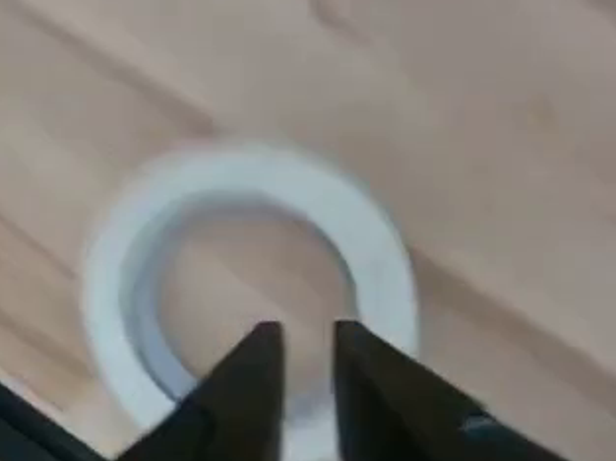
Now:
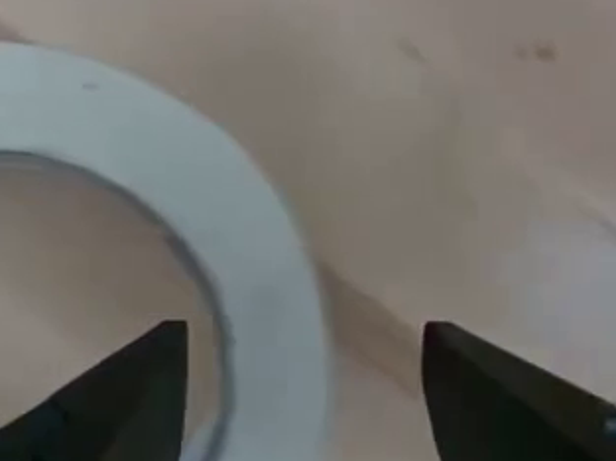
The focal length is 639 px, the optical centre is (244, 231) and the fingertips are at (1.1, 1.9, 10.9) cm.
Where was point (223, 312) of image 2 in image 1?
[353, 279]
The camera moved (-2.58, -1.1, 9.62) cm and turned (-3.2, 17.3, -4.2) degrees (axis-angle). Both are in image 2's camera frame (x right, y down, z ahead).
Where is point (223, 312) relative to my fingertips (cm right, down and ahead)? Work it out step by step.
Same point in image 1: (353, 279)
Lens distortion: small
Without the rotation = (353, 279) rotated by (3.2, -17.3, 4.2) degrees = (156, 244)
Disparity in y = 244 - 312 = -68 px
Pixels from centre = 244 - 231 = 13 px
Depth = (focal length * move down - pixels from centre * move ahead) / disparity = (639 * (-1.1) - 13 * 9.62) / (-68) = (-702.9 - 125.06) / (-68) = -827.96 / (-68) = 12.2 cm
Right of the camera = (x - centre x) * depth / focal length = (223 - 244) * 12.2 / 639 = -0.4 cm
Down from the camera = (y - centre y) * depth / focal length = (312 - 231) * 12.2 / 639 = 1.5 cm
Offset = (right, down, depth) - fingertips = (-0.4, 1.5, 12.2) - (1.1, 1.9, 10.9) = (-1.5, -0.4, 1.3) cm
Between the fingers? maybe
